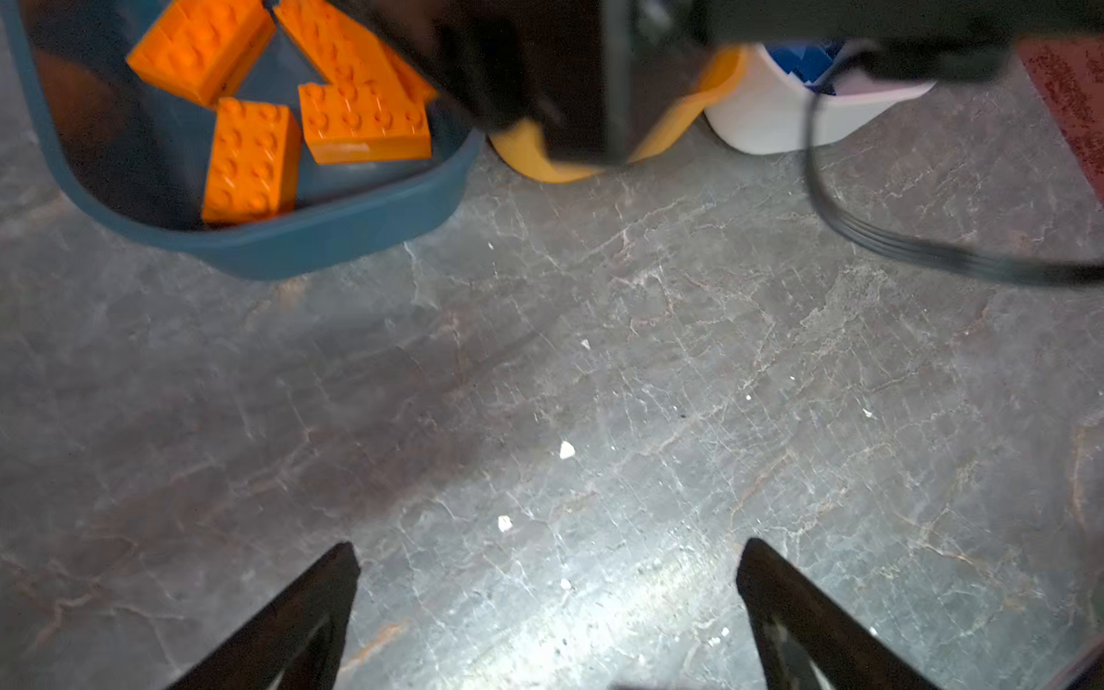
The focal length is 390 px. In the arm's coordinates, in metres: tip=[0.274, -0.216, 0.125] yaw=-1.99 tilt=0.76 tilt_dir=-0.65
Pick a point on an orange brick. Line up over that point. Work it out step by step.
Orange brick: at (259, 140)
Going straight down, the gripper lands at: (498, 507)
Offset right in the image: about -0.126 m
Offset up in the image: about 0.167 m
Image right, in the arm's axes = (cos(yaw), sin(yaw)) = (cos(-1.99), sin(-1.99)) = (-0.407, -0.913)
Image up, in the arm's axes = (-sin(yaw), cos(yaw)) = (0.913, -0.407)
Move = offset right * image right + offset up * image up = -0.126 * (-0.407, -0.913) + 0.167 * (0.913, -0.407) = (0.204, 0.047) m
Target = tip + move = (0.274, -0.216) + (0.204, 0.047) = (0.478, -0.169) m
Distance to move = sqrt(0.204^2 + 0.047^2) = 0.209 m
Lined up before moving (within 0.02 m)? 0.209 >= 0.02, so no
